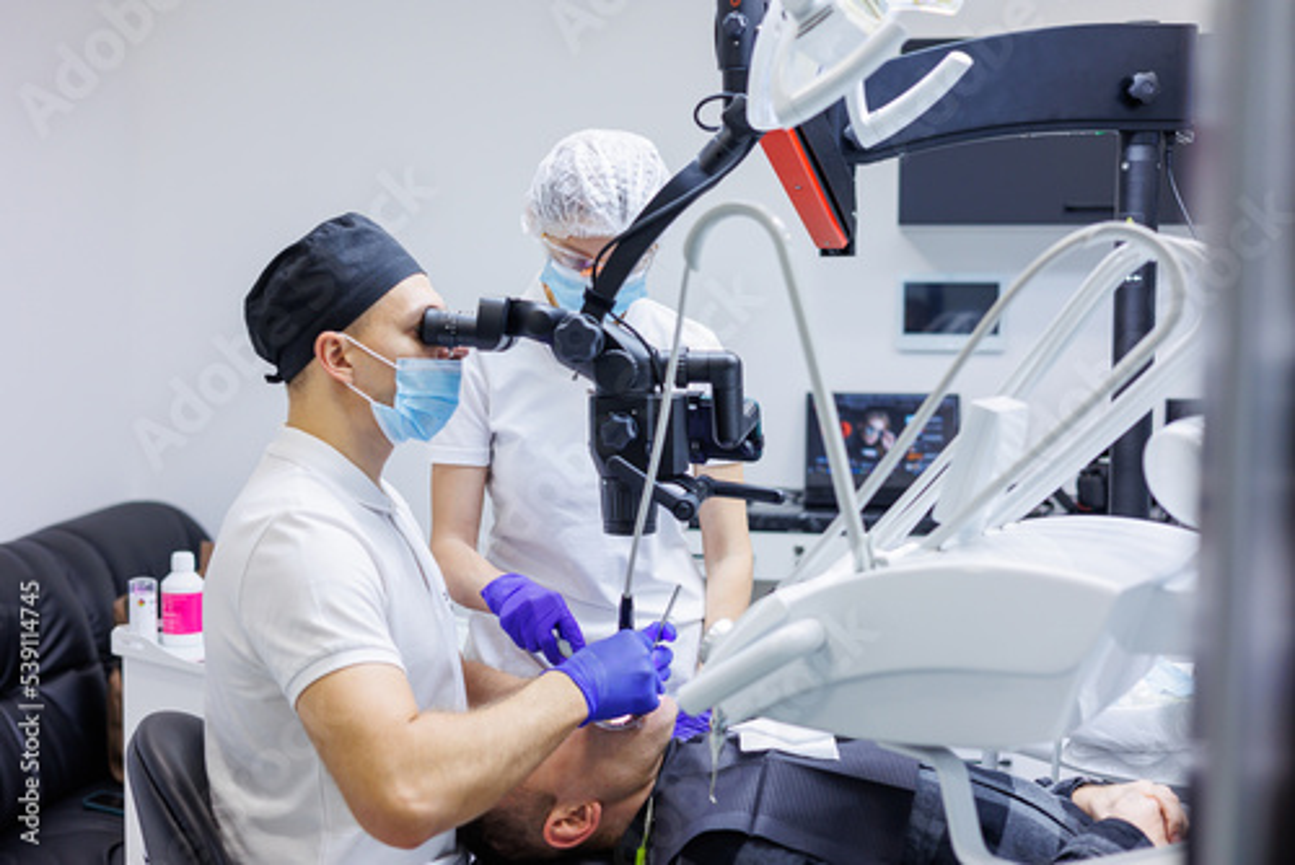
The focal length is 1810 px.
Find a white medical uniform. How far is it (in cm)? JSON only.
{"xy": [565, 495], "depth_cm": 260.0}
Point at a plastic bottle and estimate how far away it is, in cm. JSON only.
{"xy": [182, 602], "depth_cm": 320.0}
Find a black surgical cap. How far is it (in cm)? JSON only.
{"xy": [322, 288], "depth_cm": 211.4}
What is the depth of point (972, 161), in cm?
387.3
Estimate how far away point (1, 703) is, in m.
3.179
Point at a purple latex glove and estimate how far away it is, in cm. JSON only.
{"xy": [622, 672], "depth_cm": 201.9}
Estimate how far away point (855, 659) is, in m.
1.532
